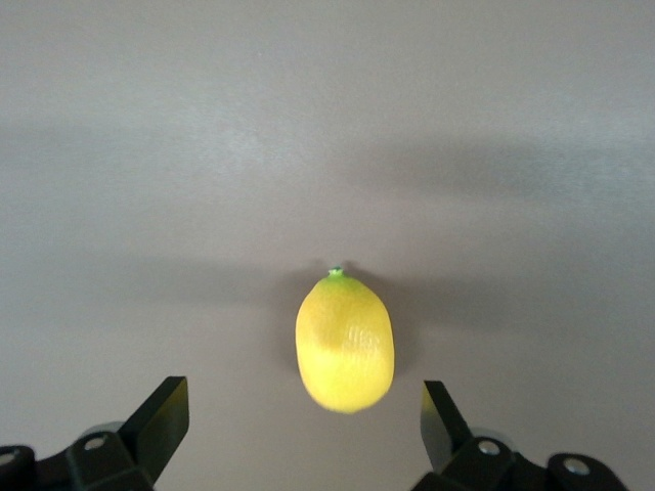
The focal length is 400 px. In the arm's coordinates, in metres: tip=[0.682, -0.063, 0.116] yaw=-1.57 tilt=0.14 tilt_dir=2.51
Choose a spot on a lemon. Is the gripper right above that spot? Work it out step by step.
Lemon: at (346, 341)
Where the gripper would land: (322, 333)
Gap right in the picture ≈ 0.014 m
Gap up in the picture ≈ -0.004 m
Picture right, in the arm's axes = (cos(yaw), sin(yaw)) = (cos(-1.57), sin(-1.57)) = (0.001, -1.000)
Picture up, in the arm's axes = (-sin(yaw), cos(yaw)) = (1.000, 0.001)
Move = gap right × picture right + gap up × picture up = 0.014 × (0.001, -1.000) + (-0.004) × (1.000, 0.001) = (-0.004, -0.014) m
New position = tip + move = (0.682, -0.063) + (-0.004, -0.014) = (0.678, -0.077) m
Length of the move = √((-0.004)² + (-0.014)²) = 0.015 m
Lined up (within 0.02 m)? 0.015 < 0.02, so yes
